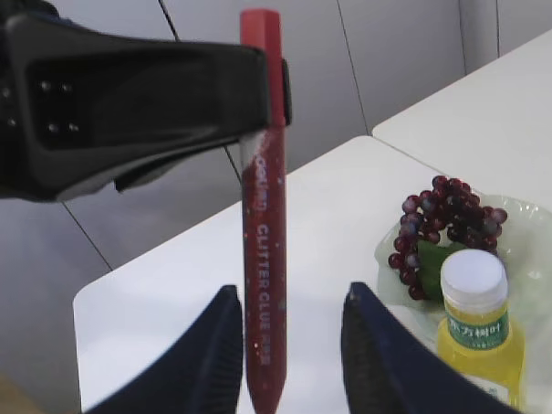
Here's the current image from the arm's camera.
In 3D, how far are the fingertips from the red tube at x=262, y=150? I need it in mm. 40 millimeters
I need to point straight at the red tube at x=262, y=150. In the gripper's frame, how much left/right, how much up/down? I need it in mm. left by 7 millimeters; up by 36 millimeters
